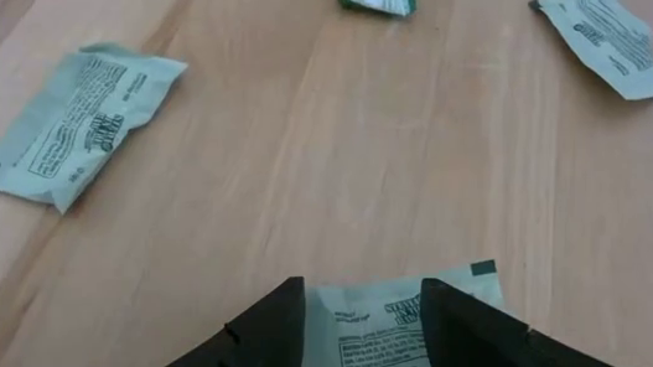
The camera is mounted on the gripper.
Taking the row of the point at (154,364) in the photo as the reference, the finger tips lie above it.
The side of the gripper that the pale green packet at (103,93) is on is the left.
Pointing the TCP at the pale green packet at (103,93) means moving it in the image up.
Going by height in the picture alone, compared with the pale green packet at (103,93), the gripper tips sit lower.
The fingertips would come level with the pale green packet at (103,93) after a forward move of 0.031 m.
